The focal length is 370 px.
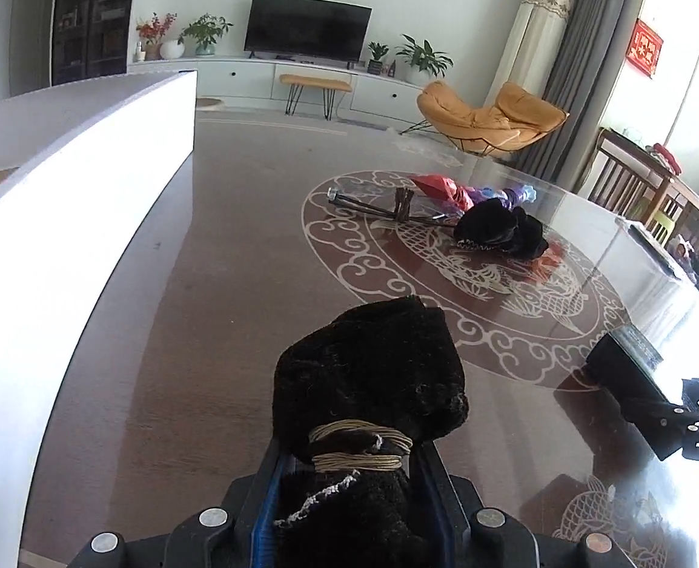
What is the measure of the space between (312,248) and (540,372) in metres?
0.18

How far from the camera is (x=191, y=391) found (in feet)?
0.51

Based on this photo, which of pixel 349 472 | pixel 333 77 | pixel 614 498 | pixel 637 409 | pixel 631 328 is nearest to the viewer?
pixel 349 472

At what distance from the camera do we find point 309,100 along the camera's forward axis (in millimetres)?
2550

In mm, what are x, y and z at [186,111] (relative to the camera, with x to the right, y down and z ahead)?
(-164, -186, 329)

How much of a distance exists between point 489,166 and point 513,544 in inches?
24.53

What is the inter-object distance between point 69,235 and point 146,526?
0.14m

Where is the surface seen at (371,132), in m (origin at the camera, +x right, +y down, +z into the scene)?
(0.034, -0.249, 0.570)

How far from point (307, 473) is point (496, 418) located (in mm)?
128

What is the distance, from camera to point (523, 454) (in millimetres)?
162

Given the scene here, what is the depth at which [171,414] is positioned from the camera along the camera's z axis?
0.469ft

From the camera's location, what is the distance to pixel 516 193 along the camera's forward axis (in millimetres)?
417

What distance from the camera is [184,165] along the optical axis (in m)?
0.35

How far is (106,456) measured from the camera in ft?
0.39

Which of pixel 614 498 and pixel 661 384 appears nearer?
pixel 614 498

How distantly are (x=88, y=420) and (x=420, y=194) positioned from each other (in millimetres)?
359

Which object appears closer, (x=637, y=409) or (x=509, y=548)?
(x=509, y=548)

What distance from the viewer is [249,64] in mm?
2356

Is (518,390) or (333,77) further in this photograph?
(333,77)

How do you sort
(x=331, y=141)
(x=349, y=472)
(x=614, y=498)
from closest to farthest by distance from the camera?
1. (x=349, y=472)
2. (x=614, y=498)
3. (x=331, y=141)

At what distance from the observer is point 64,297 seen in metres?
0.15

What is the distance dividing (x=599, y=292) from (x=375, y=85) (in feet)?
8.70

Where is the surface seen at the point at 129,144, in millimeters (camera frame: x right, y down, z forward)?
(-146, -102, 209)
